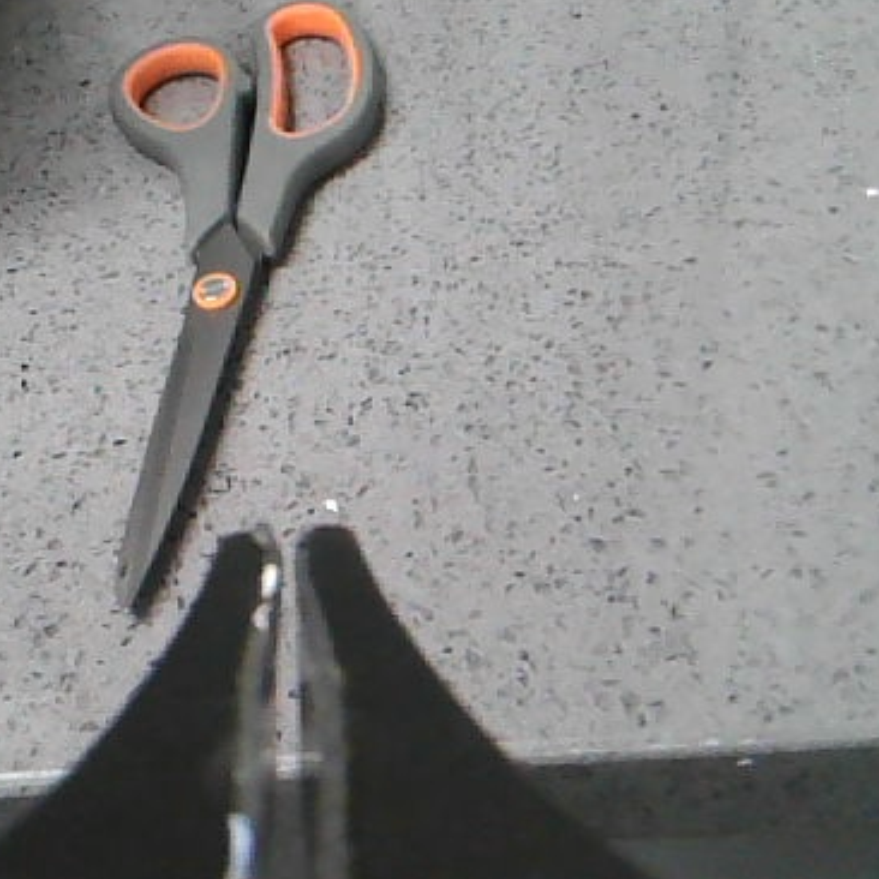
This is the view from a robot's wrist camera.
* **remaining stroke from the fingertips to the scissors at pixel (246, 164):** 0.21 m
